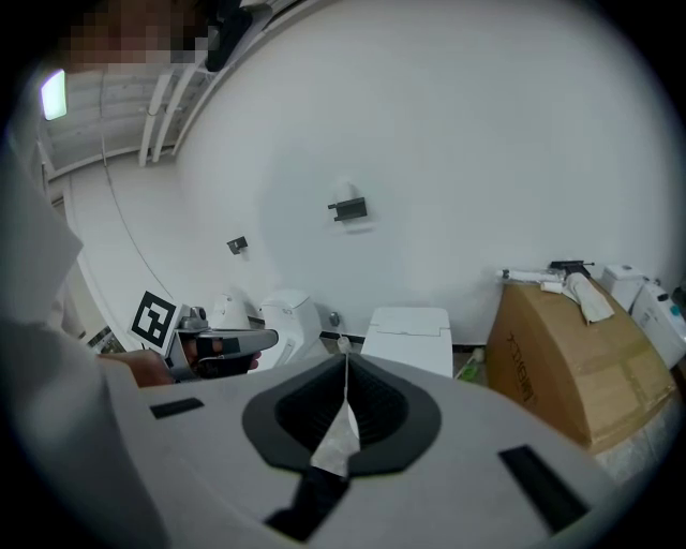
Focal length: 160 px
Checking: how far is the tank at x=407, y=330 from my camera right now?

Approx. 0.733 metres

I'd like the distance from the camera to the point at x=358, y=192.

Approx. 0.784 metres

Depth of the point at x=461, y=205 from the viewer?

Approx. 0.618 metres

Tell me the distance from the camera to the point at x=313, y=301.

Approx. 1.310 metres

From where the camera is, is the point at x=461, y=359 the more distant one compared to the point at x=388, y=183? (yes/no)

Yes

Check: the point at x=477, y=281 nearer than 0.4 metres to camera? (yes/no)

No

How much distance separates the camera from the point at x=337, y=306?

Approx. 1.222 metres

If you measured straight from the point at x=337, y=306 to the tank at x=407, y=330 with a ruler, what would you get?

Approx. 0.612 metres

